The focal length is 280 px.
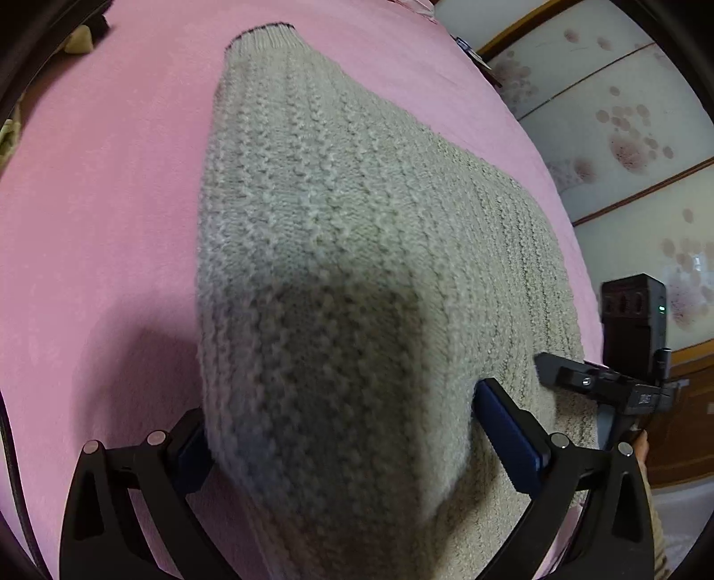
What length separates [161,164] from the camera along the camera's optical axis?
0.09m

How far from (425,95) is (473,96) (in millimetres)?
249

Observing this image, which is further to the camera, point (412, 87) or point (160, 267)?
point (412, 87)

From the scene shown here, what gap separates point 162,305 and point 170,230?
32mm

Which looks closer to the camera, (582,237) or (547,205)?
(547,205)

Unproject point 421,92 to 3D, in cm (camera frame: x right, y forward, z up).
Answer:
(7.9, 25.3, 25.3)

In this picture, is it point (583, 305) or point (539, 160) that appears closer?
point (583, 305)

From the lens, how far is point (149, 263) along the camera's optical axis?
0.08m

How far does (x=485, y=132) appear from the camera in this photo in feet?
1.07

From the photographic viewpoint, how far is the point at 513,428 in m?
0.07

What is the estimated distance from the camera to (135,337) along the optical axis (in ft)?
0.25

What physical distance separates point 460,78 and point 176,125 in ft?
1.90

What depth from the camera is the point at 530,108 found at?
3.419 ft

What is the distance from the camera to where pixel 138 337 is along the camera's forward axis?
77mm

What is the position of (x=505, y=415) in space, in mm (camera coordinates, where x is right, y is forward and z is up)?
(53, 81, -40)

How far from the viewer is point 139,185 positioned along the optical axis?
8.3 cm

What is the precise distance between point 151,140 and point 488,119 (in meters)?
0.51
